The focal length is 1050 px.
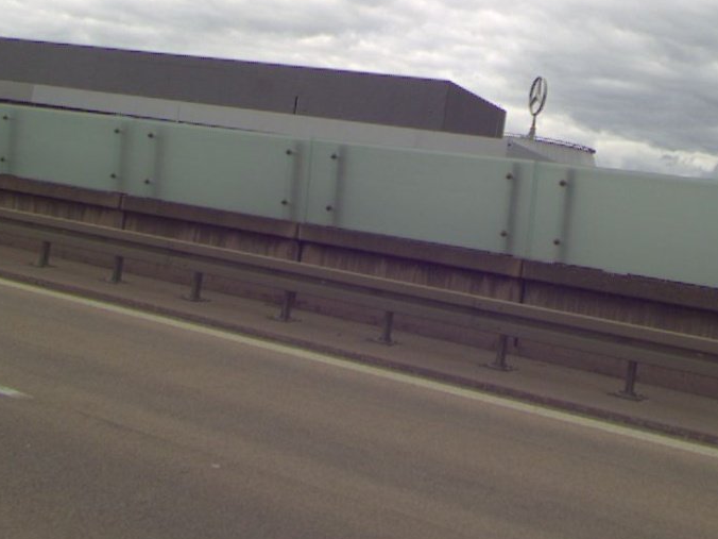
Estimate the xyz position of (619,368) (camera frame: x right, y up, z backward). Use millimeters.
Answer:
(2641, -957, -10550)

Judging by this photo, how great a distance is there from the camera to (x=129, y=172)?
47.3ft

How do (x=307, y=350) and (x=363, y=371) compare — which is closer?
(x=363, y=371)

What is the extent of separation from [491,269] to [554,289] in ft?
2.41

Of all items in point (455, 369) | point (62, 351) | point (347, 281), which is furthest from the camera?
point (347, 281)

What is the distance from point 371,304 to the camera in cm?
1067

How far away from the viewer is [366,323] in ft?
40.3

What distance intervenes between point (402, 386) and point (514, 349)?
252 centimetres

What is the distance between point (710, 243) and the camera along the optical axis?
10.1m

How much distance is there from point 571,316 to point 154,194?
243 inches

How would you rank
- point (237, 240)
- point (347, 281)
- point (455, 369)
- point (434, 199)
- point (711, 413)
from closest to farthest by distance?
1. point (711, 413)
2. point (455, 369)
3. point (347, 281)
4. point (434, 199)
5. point (237, 240)

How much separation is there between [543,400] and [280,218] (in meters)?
5.15

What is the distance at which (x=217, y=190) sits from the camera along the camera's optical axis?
537 inches

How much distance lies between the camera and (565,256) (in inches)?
431

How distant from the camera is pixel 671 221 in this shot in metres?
10.3

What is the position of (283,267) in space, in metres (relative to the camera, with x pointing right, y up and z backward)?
(-0.80, 0.03, -11.30)

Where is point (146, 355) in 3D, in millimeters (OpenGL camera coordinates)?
(-1758, -676, -8897)

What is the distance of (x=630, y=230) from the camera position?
10.5m

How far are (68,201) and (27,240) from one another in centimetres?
102

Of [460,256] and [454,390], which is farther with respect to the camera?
[460,256]

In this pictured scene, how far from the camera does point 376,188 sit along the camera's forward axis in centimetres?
1219

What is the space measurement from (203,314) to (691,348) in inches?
204

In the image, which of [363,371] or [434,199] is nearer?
[363,371]
